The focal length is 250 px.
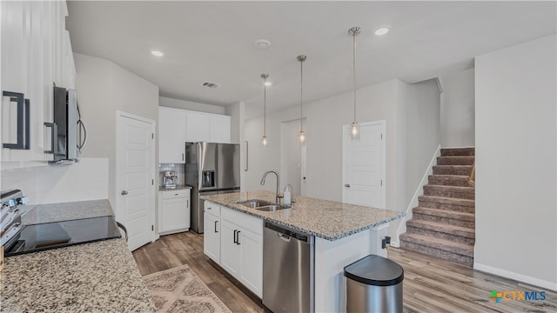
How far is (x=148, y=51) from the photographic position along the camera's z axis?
2867mm

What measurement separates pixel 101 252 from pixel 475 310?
2970mm

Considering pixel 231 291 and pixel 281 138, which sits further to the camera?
pixel 281 138

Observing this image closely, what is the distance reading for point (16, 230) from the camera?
1.37m

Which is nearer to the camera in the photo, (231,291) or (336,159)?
(231,291)

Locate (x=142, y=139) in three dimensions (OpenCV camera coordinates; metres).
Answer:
(-2.08, -0.26, 3.77)

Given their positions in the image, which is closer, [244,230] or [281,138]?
[244,230]

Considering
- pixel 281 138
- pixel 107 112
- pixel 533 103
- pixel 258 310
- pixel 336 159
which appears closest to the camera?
pixel 258 310

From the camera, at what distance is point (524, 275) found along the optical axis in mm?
2670

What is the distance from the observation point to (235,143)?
5.21 metres

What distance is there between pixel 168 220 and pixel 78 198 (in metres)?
1.97

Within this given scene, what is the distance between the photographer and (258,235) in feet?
7.43

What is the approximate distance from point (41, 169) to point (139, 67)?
1.73 meters

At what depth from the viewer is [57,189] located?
2430 millimetres

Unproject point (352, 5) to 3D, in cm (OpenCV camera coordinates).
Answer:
(60, -123, 201)

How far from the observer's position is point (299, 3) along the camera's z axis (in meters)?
2.00

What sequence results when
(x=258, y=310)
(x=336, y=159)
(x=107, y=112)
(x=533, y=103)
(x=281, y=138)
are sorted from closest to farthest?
(x=258, y=310)
(x=533, y=103)
(x=107, y=112)
(x=336, y=159)
(x=281, y=138)

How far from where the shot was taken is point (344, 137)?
453cm

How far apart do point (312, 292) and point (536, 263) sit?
2.61m

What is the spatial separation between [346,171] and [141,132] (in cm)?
346

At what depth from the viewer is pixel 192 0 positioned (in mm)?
1952

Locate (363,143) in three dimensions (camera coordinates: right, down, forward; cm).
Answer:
(146, -22, 424)

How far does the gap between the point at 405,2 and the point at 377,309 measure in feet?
7.49
